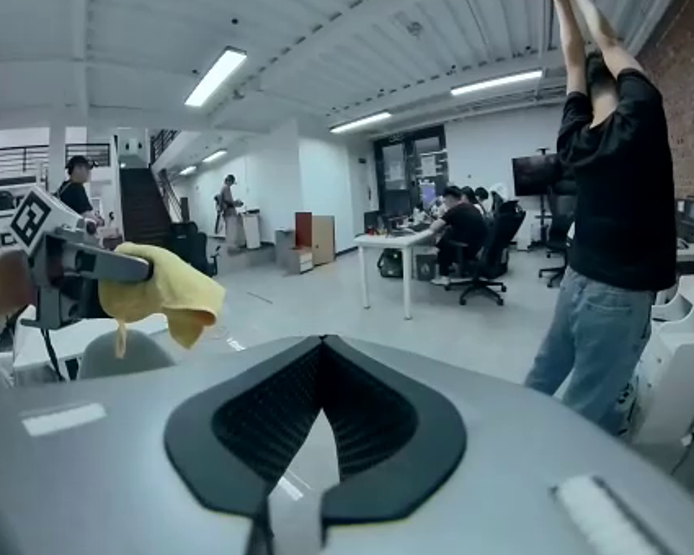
- Work out how far the surface at <263, 221> is from the camera's viewpoint. Reply in plain English.
- The camera sees the surface at <263, 221> at a depth of 16.1 feet.
- Find a chair. Give the pixel, then the depth in feet.
- <115, 364>, 2.1 feet
- the surface at <286, 201> further from lens than the surface at <366, 245>
Reply YES or NO.
- YES.
- Point to the cloth, then give the depth in feet.
- <170, 284>, 0.8 feet
